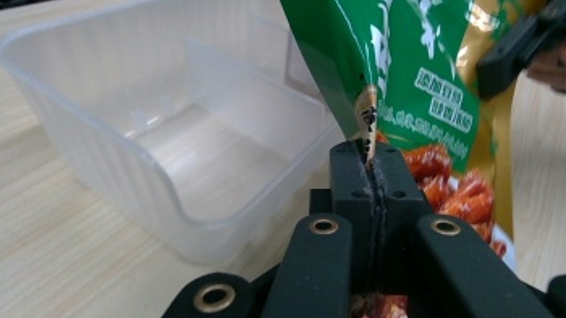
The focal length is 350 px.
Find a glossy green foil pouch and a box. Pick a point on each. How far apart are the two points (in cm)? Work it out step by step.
Glossy green foil pouch: pixel (398, 16), depth ≈ 12.0 cm
Box: pixel (168, 87), depth ≈ 27.5 cm
Offset in the image plane ≈ 15.1 cm
Depth offset = 27.5 − 12.0 = 15.5 cm
Total distance = √(offset in the image plane² + depth offset²) = √(15.1² + 15.5²) = 21.6 cm
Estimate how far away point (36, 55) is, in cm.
18.6
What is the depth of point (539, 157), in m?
0.342
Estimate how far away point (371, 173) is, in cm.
9.0
